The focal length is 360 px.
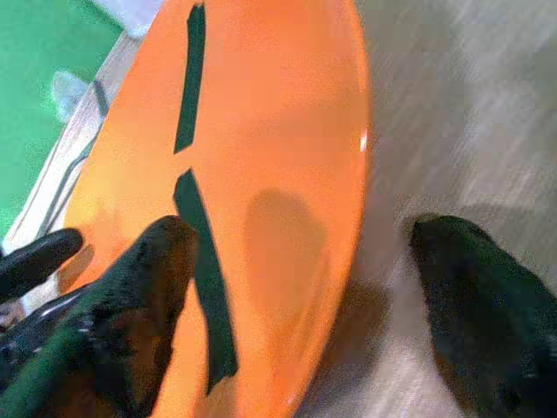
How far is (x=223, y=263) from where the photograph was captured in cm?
12.5

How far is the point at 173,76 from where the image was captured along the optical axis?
186 mm

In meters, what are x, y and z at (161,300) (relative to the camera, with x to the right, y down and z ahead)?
(-0.023, 0.018, 0.071)

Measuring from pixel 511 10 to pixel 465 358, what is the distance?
10.3cm

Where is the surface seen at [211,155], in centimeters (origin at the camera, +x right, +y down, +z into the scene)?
(-2.9, -2.3, 15.2)

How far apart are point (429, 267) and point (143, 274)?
0.065 m

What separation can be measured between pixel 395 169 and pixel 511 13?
59mm

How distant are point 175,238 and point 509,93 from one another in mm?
100

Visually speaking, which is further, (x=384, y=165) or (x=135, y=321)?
(x=384, y=165)

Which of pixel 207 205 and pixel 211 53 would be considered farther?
pixel 211 53

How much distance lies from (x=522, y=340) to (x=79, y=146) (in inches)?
13.97

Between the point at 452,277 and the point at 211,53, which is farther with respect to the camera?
the point at 211,53

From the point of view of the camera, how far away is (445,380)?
85mm

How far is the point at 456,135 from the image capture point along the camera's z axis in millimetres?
105

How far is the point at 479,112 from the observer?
0.103m

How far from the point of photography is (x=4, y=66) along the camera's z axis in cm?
30.5

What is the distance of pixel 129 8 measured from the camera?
26.4 centimetres

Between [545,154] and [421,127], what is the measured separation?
0.034 meters

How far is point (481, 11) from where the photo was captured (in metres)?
0.114

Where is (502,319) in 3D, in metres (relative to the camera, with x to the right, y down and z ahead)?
(0.041, 0.020, 0.065)

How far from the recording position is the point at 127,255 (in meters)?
0.075

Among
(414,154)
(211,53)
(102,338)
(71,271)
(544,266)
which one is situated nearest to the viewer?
(102,338)

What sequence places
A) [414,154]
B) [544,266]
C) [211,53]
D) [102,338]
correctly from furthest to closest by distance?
[211,53]
[414,154]
[544,266]
[102,338]
